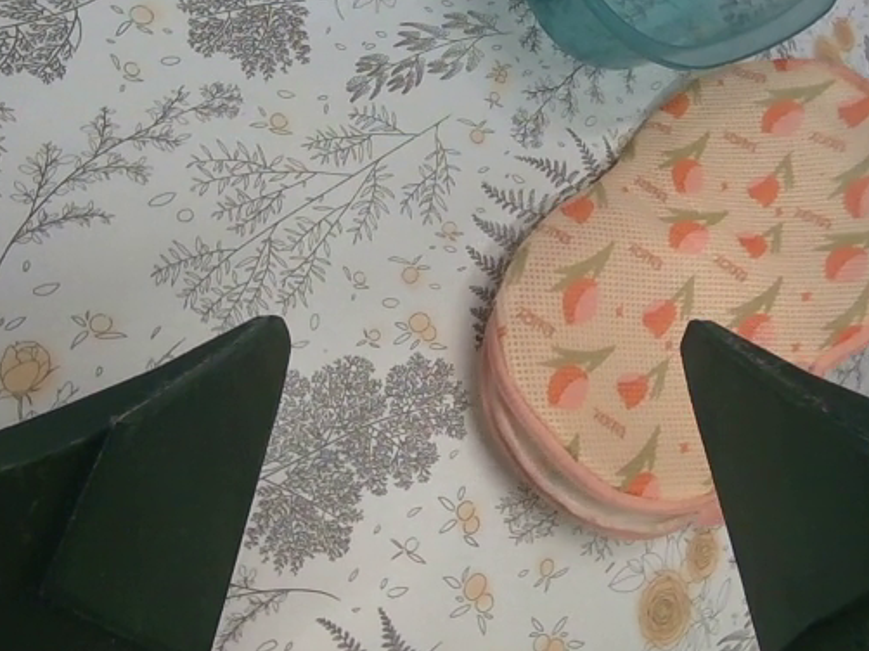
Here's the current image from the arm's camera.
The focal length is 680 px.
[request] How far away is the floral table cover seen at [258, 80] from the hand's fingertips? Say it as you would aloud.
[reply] twenty-two centimetres
